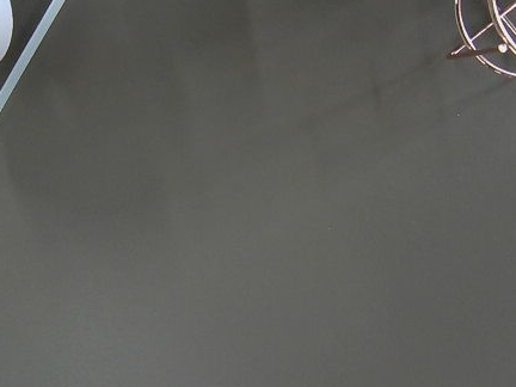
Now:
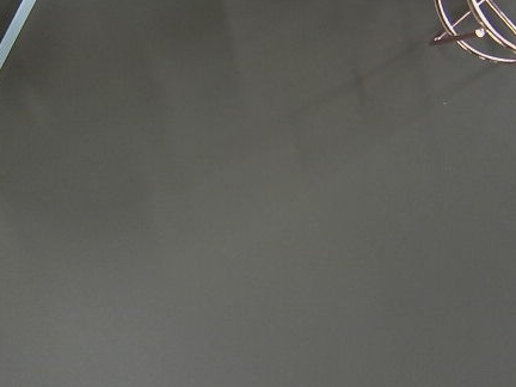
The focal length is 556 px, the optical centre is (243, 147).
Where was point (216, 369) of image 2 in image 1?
[225, 367]
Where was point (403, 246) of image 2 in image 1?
[412, 253]
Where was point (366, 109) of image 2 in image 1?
[382, 118]
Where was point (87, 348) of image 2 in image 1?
[99, 341]
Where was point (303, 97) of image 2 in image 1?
[322, 104]
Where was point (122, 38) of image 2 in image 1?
[148, 40]
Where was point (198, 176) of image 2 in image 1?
[216, 177]
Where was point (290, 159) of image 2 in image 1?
[307, 164]
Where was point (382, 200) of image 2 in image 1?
[394, 207]
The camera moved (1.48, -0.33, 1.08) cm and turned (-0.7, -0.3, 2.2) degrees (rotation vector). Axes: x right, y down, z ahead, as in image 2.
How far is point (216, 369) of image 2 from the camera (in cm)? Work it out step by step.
Match in image 1: (225, 367)
Lens distortion: small
With the camera's turn undone = (225, 367) rotated by (0.7, 0.3, -2.2) degrees = (236, 360)
Parallax in x = 236 - 216 = 20 px
Pixels from centre = 236 - 243 = -7 px
Depth = (focal length * move right - pixels from centre * move ahead) / parallax = (556 * 1.48 - (-7) * 1.08) / 20 = (822.88 - (-7.56)) / 20 = 830.44 / 20 = 41.5 cm
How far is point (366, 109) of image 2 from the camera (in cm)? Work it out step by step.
Match in image 1: (382, 118)
Lens distortion: small
With the camera's turn undone = (382, 118) rotated by (0.7, 0.3, -2.2) degrees = (384, 106)
Parallax in x = 384 - 366 = 18 px
Pixels from centre = 384 - 243 = 141 px
Depth = (focal length * move right - pixels from centre * move ahead) / parallax = (556 * 1.48 - 141 * 1.08) / 18 = (822.88 - 152.28) / 18 = 670.6 / 18 = 37.3 cm
